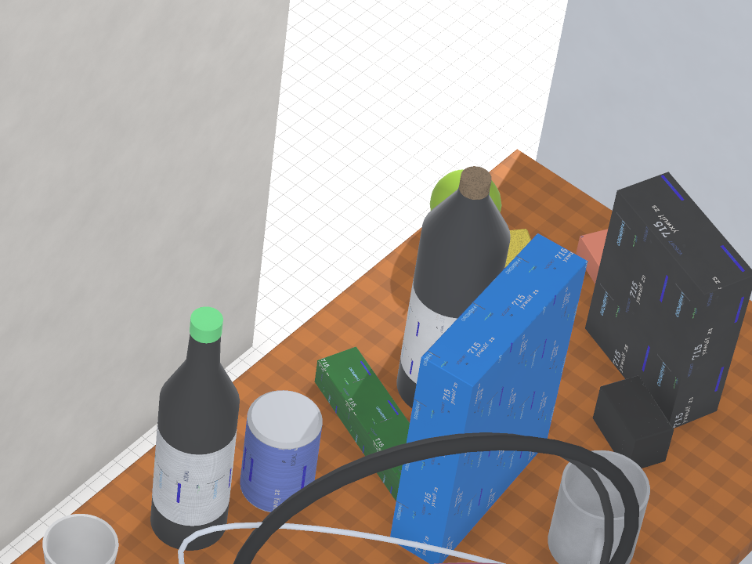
Operator: I'd like the distance from the camera to the bottle seen at (195,440). Tell me briefly.
Robot: Approximately 2.78 m.
Operator: Distance from the can seen at (280,447) to the bottle seen at (195,440)? Answer in a sentence.
Robot: My estimate is 0.12 m.
Operator: Using depth, how far is the box seen at (669,298) from the block seen at (633,421)? Answer in a sentence.
Robot: My estimate is 0.13 m.
Operator: Okay, the can seen at (280,447) versus the surface at (138,449): which one's closer to the camera? Answer in a sentence.
Robot: The nearer one is the can seen at (280,447).
Operator: How far into the scene is the box seen at (669,298), counting from the camera? Answer in a sentence.
Robot: It's about 2.98 m away.
Operator: How far is the surface at (63,222) from me, looking through this camera? Answer in a sentence.
Robot: It's about 3.34 m away.
